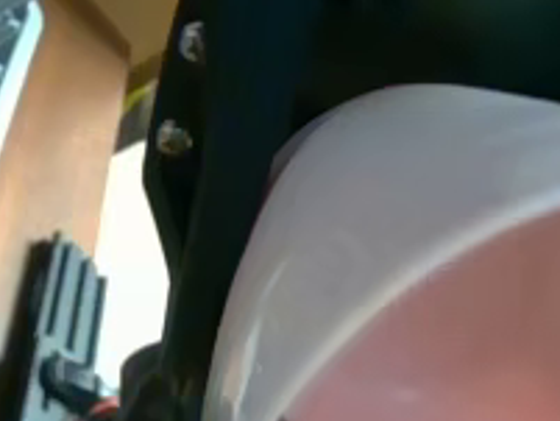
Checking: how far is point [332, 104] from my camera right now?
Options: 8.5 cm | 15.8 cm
15.8 cm
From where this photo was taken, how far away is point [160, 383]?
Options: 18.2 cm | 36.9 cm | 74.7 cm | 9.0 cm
9.0 cm
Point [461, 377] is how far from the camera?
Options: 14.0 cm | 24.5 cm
14.0 cm
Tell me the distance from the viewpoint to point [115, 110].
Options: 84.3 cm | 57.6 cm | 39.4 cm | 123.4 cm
84.3 cm
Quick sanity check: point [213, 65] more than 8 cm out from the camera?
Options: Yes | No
Yes
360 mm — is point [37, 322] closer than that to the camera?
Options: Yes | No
No
